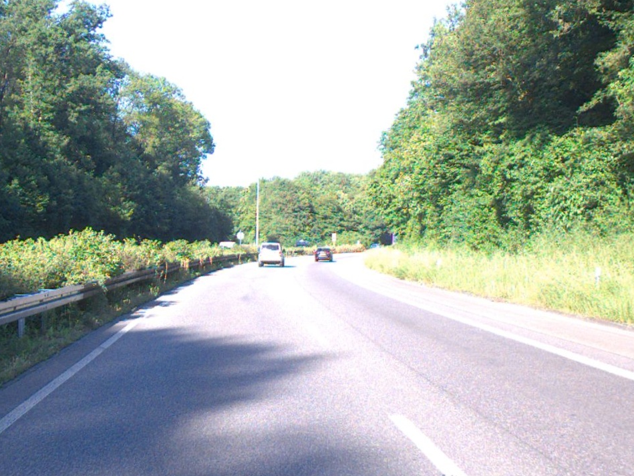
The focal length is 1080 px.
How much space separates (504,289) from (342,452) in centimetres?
2688

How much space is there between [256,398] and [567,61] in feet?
104

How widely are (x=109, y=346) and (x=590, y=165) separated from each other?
948 inches

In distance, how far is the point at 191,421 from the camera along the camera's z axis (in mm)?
9445

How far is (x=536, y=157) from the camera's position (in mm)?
45745

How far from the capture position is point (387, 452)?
8206 millimetres

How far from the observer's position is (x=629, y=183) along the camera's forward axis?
35.6m

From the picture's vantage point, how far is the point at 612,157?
1403 inches

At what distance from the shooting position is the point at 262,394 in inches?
446

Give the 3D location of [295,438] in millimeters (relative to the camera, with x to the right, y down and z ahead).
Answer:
(-174, 1549, 8747)

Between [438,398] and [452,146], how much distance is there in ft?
181

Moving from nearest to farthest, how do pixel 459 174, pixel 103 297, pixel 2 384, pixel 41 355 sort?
pixel 2 384, pixel 41 355, pixel 103 297, pixel 459 174

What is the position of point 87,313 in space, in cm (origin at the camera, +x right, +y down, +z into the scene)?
(-469, 147, 2181)

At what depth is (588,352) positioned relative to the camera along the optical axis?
16.7 m

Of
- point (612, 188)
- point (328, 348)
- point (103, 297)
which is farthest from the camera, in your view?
point (612, 188)

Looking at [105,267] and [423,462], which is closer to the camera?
[423,462]

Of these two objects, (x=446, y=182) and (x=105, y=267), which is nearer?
(x=105, y=267)

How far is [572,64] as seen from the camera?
132 ft

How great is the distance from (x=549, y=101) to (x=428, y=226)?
31.3m

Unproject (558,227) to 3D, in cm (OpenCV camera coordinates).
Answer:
(921, -38, 4182)

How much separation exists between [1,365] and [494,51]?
3711 cm

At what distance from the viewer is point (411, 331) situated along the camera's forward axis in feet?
66.8
